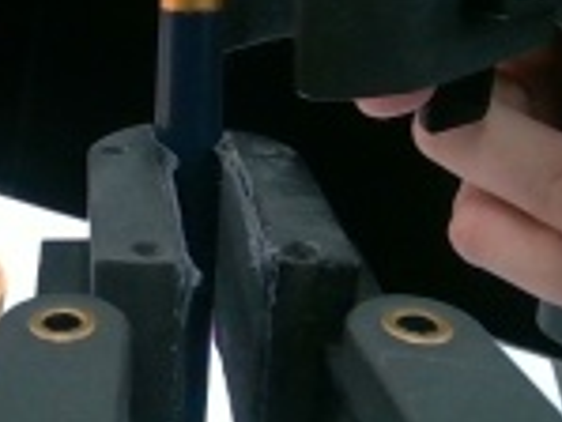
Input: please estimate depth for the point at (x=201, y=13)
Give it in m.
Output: 0.099
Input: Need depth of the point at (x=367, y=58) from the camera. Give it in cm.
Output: 10.2
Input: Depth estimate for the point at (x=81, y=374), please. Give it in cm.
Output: 6.5
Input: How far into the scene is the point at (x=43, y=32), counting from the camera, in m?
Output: 1.002
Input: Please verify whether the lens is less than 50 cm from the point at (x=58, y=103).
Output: no
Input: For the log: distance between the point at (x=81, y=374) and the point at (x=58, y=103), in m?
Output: 1.030
